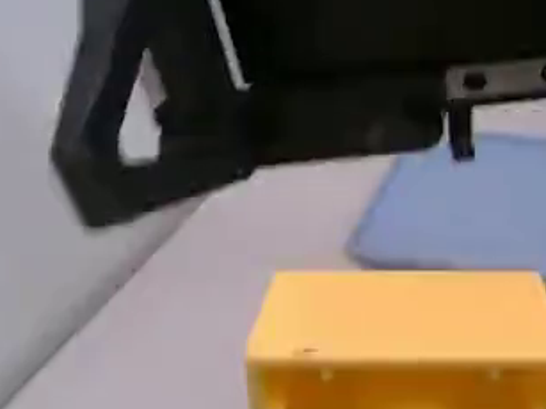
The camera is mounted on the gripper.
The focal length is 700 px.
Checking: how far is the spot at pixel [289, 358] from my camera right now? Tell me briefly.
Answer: 7.2 cm, roughly.
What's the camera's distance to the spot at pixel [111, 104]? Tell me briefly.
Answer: 12.2 cm from the camera.
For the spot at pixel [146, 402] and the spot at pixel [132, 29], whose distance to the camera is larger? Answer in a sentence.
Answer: That's the spot at pixel [146, 402].
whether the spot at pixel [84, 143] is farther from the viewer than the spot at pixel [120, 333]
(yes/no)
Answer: No
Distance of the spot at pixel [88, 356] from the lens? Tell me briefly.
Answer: Close to 52.3 cm.
